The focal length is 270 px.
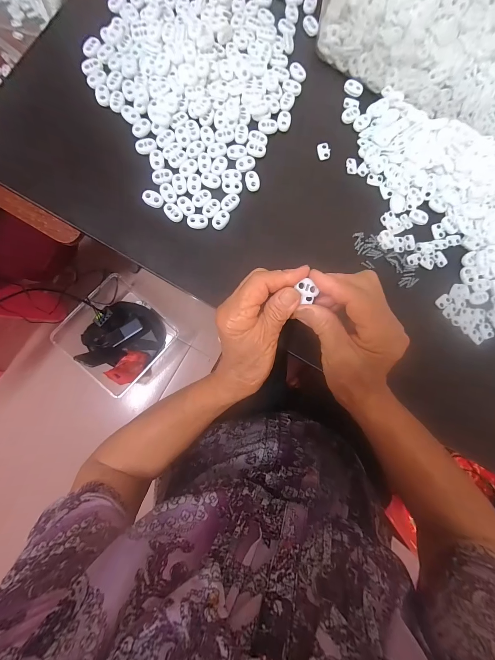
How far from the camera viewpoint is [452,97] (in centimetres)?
32.4

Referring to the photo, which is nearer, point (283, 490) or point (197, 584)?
point (197, 584)

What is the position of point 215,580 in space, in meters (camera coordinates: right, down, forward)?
(-0.022, 0.172, 0.184)

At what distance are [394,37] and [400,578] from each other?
54.8cm

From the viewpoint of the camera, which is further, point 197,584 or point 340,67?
point 340,67

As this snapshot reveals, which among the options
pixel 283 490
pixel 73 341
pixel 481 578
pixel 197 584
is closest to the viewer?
pixel 197 584

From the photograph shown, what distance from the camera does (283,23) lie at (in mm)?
319

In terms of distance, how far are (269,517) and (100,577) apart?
5.54 inches

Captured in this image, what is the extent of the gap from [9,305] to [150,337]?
405 mm

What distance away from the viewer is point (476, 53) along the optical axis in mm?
316

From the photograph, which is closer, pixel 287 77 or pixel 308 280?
pixel 308 280

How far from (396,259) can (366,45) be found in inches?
9.45

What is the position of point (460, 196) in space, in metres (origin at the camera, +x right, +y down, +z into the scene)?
(0.247, -0.155, 0.313)

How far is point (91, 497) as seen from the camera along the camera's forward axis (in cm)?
24.5

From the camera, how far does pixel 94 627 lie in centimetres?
16.2

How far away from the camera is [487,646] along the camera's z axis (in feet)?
0.572

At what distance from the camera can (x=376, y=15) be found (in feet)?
0.946

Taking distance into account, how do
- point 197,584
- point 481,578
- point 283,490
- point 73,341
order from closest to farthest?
point 197,584 → point 481,578 → point 283,490 → point 73,341

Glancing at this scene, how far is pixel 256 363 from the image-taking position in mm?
229

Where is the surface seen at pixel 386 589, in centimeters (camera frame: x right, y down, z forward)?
(11.2, 20.9, 21.6)

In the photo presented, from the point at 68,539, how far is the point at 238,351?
19.9cm

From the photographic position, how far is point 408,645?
6.79 inches

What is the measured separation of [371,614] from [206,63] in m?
0.521
